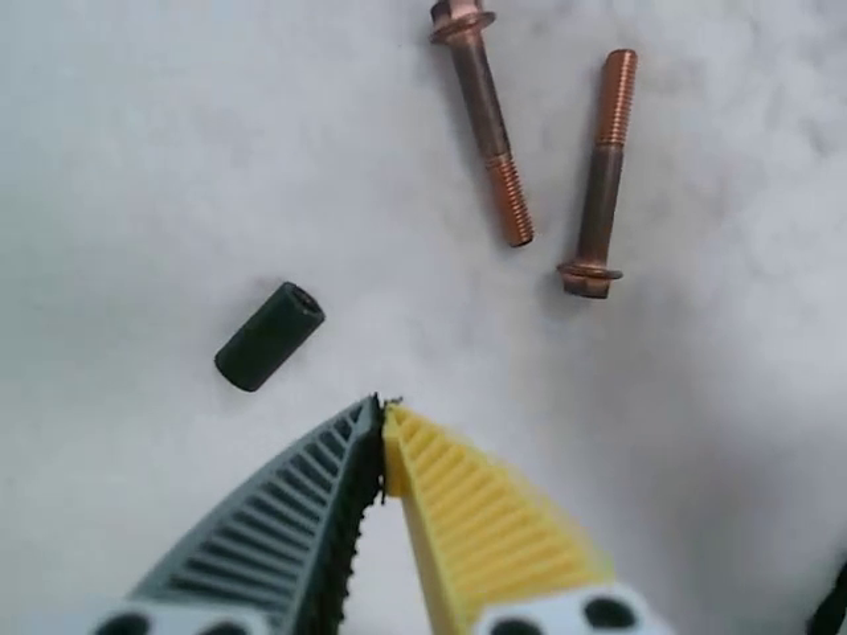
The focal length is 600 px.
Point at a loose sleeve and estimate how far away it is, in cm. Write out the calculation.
Position in the image: (267, 338)
Opposite edges: (227, 380), (310, 295)
Span in the image = √((310 - 227)² + (380 - 295)²) = 119 px
Physical span ≈ 3.9 cm
Distance from the camera = focal length × physical span / span in the image = 600 × 3.9 / 119 = 19.7 cm
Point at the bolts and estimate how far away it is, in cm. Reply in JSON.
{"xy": [482, 118], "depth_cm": 18.8}
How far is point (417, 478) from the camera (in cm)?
10.3
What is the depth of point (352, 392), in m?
0.210
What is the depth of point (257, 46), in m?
0.191
